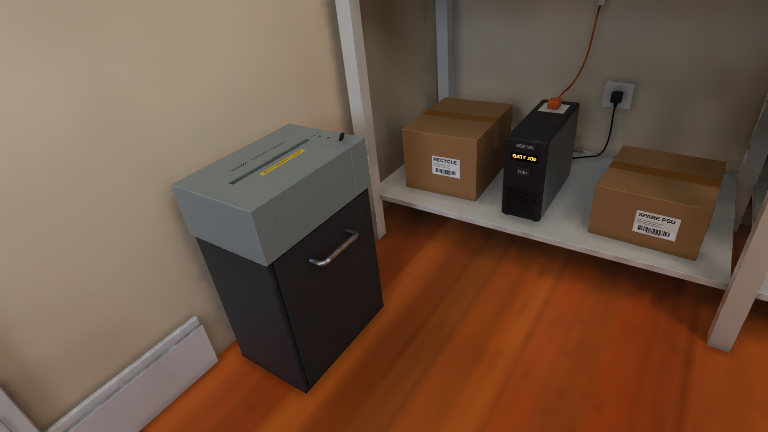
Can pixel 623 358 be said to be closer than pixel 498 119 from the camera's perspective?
Yes

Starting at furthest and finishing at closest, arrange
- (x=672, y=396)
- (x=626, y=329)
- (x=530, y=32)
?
(x=530, y=32) → (x=626, y=329) → (x=672, y=396)

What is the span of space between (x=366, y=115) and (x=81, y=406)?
940 mm

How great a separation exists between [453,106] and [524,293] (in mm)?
639

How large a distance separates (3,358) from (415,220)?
3.727 ft

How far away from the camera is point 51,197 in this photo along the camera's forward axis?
754 mm

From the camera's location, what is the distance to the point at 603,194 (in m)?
1.090

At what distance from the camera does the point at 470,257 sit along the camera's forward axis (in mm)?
1378

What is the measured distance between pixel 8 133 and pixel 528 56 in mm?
1403

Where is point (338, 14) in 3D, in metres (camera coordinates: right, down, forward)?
(-0.116, -0.512, 1.141)

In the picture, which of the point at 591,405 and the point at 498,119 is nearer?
the point at 591,405

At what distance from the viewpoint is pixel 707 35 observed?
1.218m

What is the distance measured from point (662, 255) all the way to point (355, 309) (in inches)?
29.31

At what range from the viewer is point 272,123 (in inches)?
43.94

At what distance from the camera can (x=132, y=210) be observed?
2.869ft

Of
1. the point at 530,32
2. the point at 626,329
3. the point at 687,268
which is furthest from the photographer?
the point at 530,32

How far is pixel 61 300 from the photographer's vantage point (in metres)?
0.806

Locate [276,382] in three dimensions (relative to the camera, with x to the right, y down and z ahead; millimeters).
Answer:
(-254, 393, 1060)

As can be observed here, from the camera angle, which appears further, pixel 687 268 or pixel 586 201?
pixel 586 201

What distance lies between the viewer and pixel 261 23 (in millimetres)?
1019

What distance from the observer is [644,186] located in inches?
41.97

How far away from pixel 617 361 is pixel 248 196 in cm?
88.0

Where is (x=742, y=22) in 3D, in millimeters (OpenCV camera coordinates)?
(930, -502, 1165)
